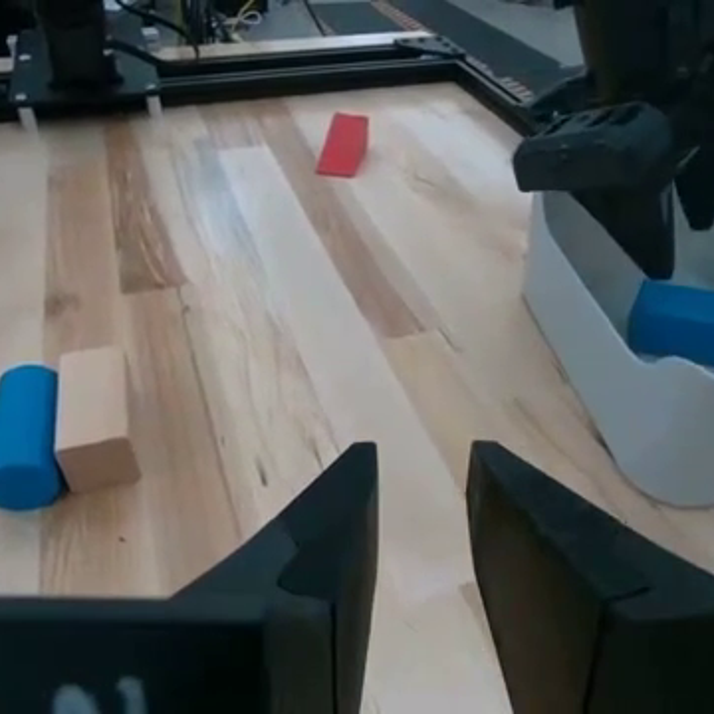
> If the camera pans right, will the blue cylinder at pixel (x=18, y=437) drift toward the middle of the frame?
no
> Would `dist(the tan block at pixel (x=94, y=415)) < dist(the red wedge)` evaluate to true, with dist measured from the camera?
yes
> Drawing a vertical line through the red wedge, how many of the tan block at pixel (x=94, y=415) and the red wedge lie strictly to its left in the picture: one or none?
one
> Were the blue cylinder at pixel (x=18, y=437) and the red wedge swapped, would the camera then see the blue cylinder at pixel (x=18, y=437) to the right or left of the red wedge?
right
> If the lens is focused on the red wedge, should I tell the photographer to turn the focus farther or nearer to sharpen the tan block at pixel (x=94, y=415)?
nearer
